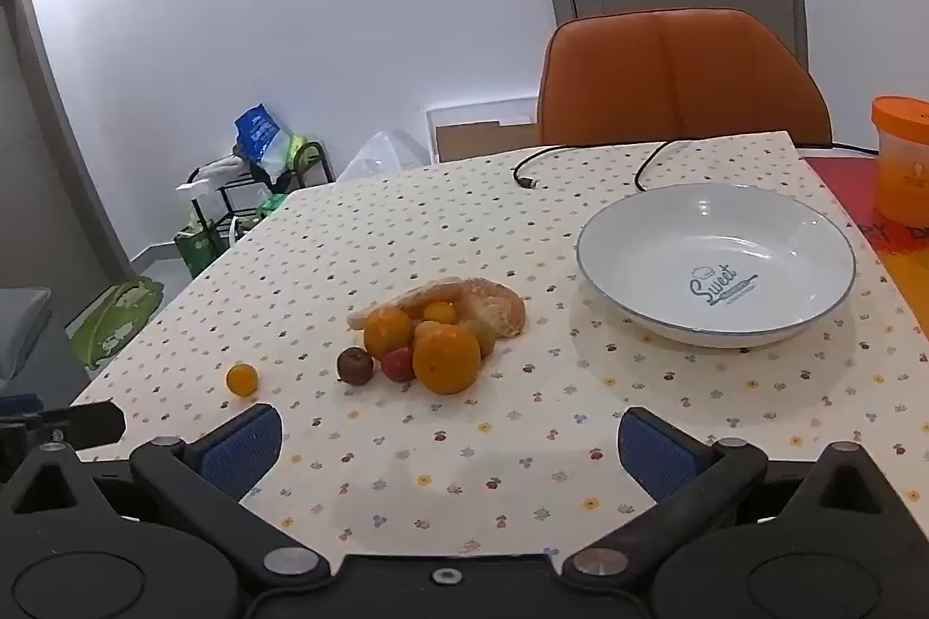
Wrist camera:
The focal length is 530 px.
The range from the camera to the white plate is 14.4 inches.
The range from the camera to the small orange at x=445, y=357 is 12.3 inches.
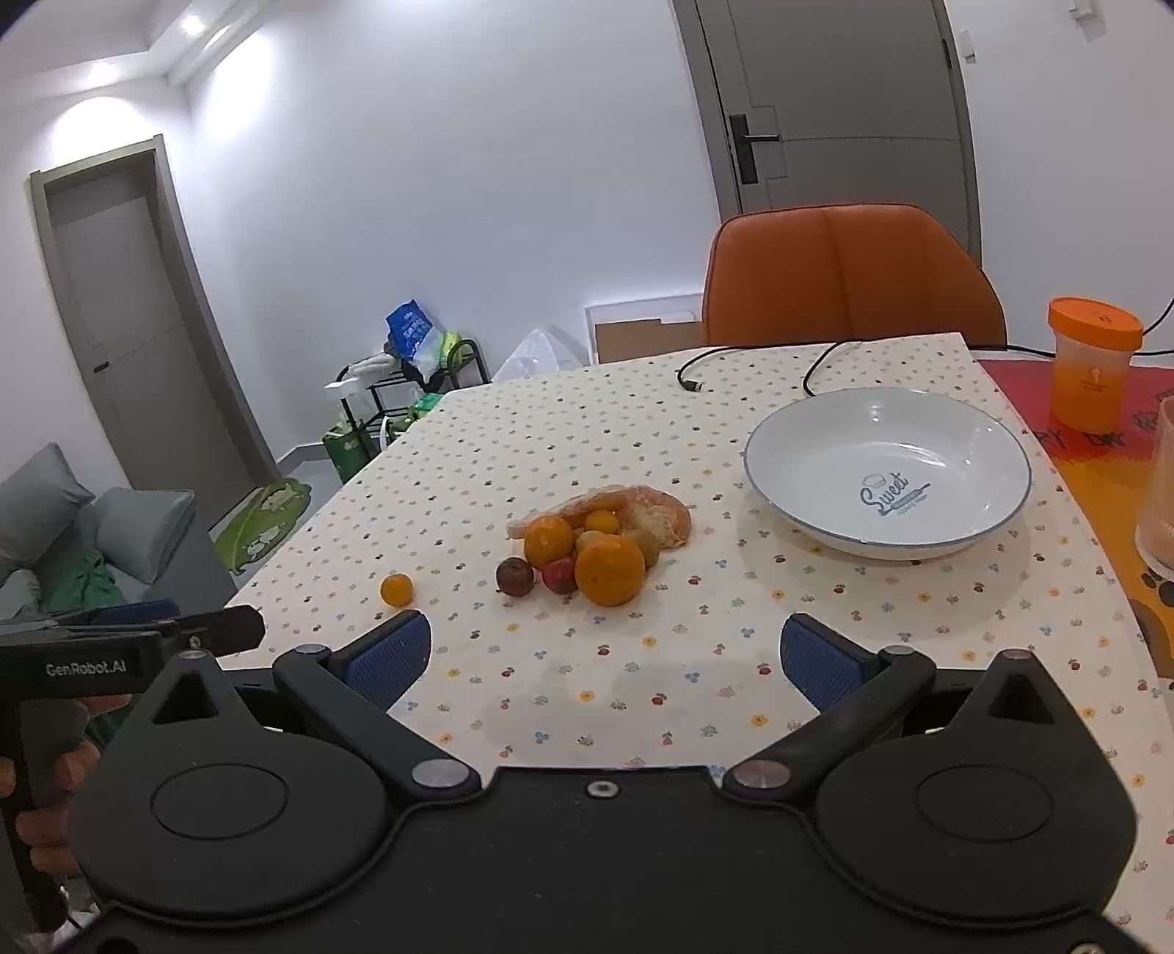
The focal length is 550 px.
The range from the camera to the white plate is 14.5 inches.
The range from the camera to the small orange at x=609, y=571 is 12.4 inches.
